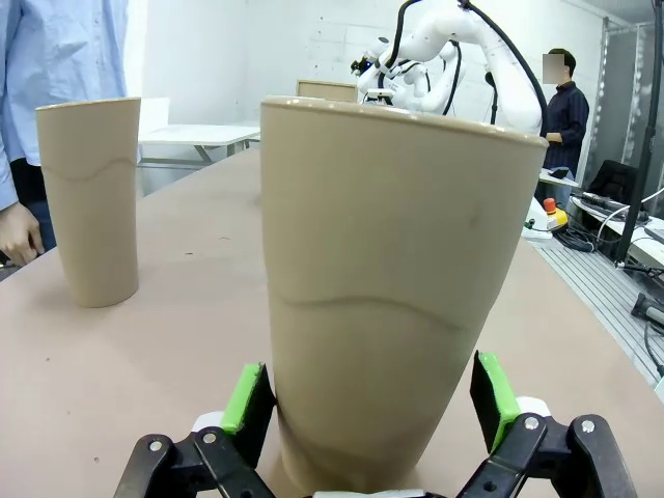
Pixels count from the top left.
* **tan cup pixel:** column 388, row 280
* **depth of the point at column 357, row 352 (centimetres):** 10
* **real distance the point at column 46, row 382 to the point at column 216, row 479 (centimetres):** 19
